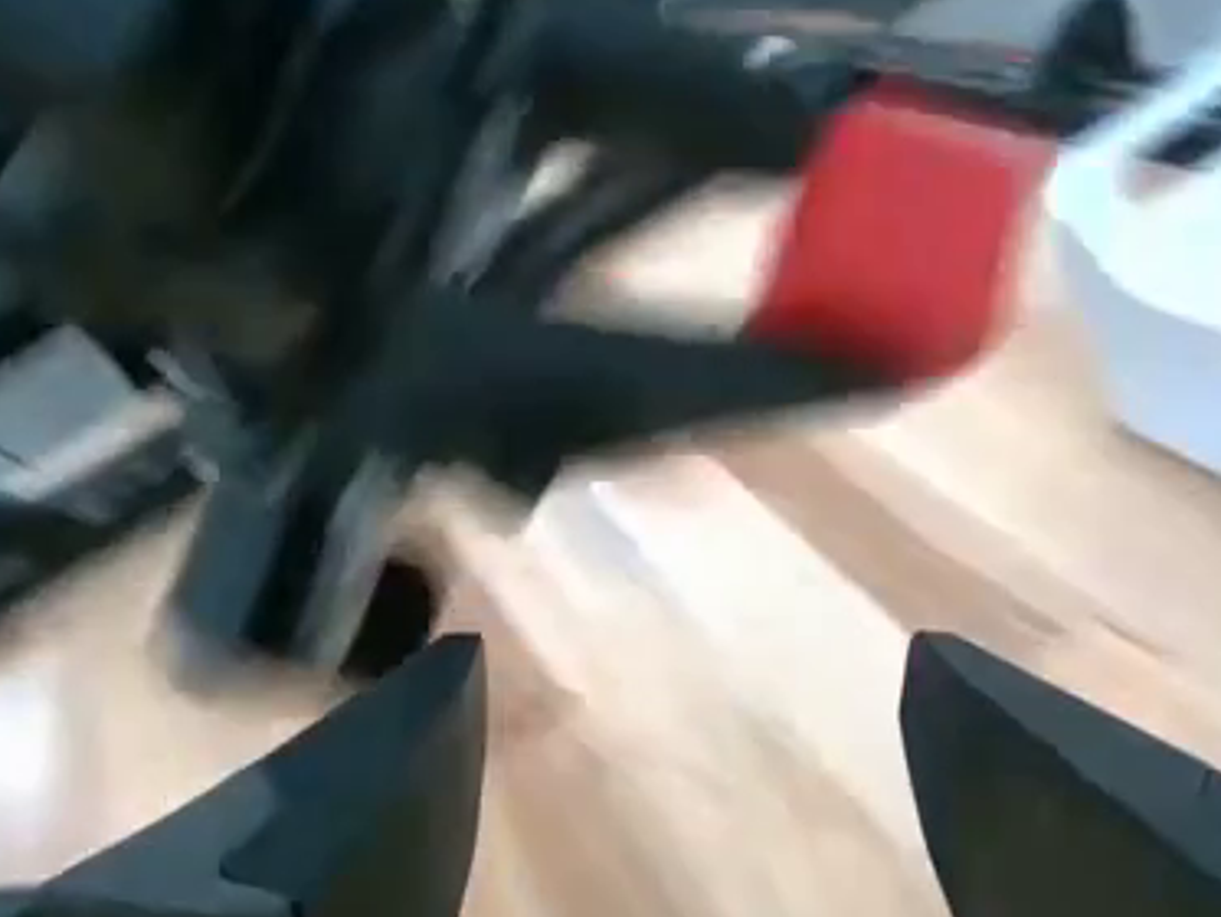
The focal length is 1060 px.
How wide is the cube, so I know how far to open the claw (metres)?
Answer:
0.034
